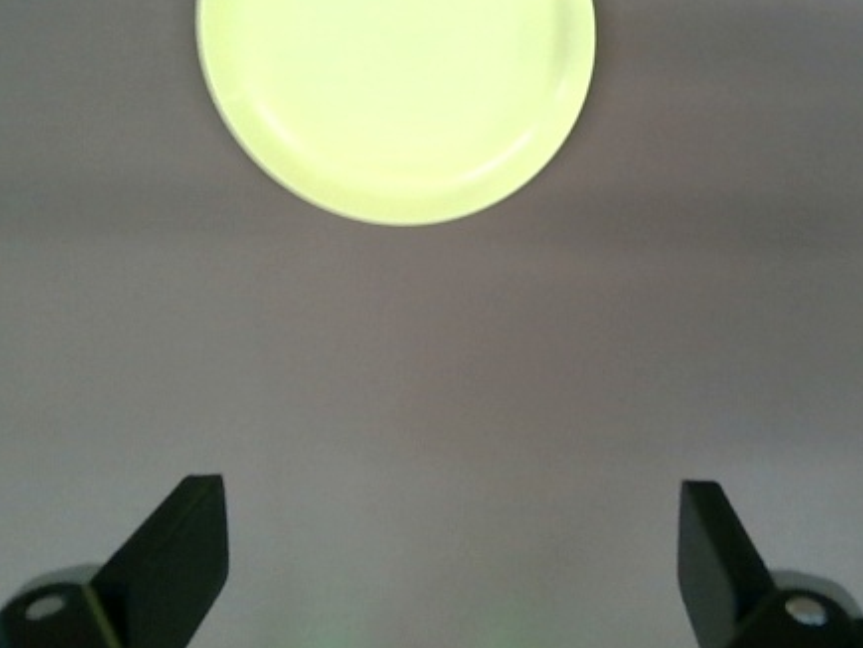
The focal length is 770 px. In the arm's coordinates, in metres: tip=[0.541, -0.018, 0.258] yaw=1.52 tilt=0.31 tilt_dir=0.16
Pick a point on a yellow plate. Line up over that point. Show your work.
Yellow plate: at (396, 28)
Going straight down, the gripper lands at: (453, 137)
Error right in the image ~ -0.025 m
Error up in the image ~ 0.055 m
Image right, in the arm's axes = (cos(yaw), sin(yaw)) = (cos(1.52), sin(1.52)) = (0.051, 0.999)
Image up, in the arm's axes = (-sin(yaw), cos(yaw)) = (-0.999, 0.051)
Move = error right * image right + error up * image up = -0.025 * (0.051, 0.999) + 0.055 * (-0.999, 0.051) = (-0.056, -0.022) m
New position = tip + move = (0.541, -0.018) + (-0.056, -0.022) = (0.485, -0.040) m
Distance to move = sqrt((-0.056)**2 + (-0.022)**2) = 0.060 m
Already lined up (within 0.02 m)? 0.060 >= 0.02, so no
